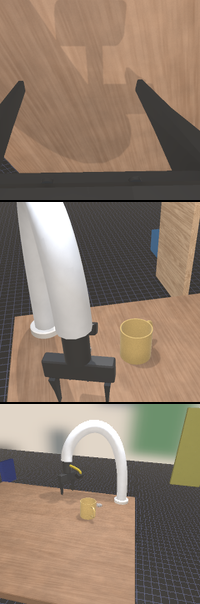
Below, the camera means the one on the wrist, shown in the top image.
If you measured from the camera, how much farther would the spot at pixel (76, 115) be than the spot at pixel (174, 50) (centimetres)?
3.9 cm, approximately.
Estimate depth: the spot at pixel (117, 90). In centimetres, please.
Looks like 20.9 cm.
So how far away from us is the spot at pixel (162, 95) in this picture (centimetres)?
Depth: 22.6 cm.
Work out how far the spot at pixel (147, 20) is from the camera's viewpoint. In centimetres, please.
15.7 cm or so.
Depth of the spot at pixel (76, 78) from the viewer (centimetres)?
18.6 cm or so.
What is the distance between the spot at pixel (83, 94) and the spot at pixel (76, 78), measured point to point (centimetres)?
Approximately 2.6 cm.
